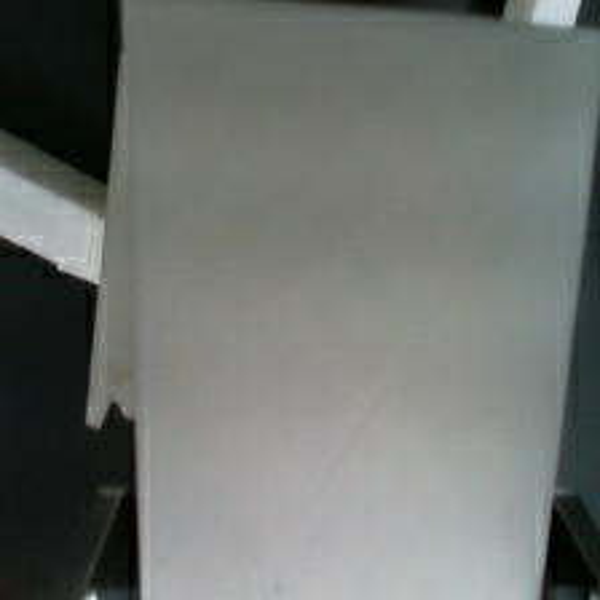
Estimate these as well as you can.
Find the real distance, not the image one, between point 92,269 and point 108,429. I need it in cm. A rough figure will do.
Roughly 7 cm.
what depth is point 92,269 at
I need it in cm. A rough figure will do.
That's 21 cm.
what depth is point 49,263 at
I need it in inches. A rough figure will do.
I'd say 9 in.
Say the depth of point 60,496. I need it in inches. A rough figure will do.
Estimated at 11 in.
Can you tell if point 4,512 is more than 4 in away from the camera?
yep
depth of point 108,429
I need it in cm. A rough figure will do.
Estimated at 26 cm.
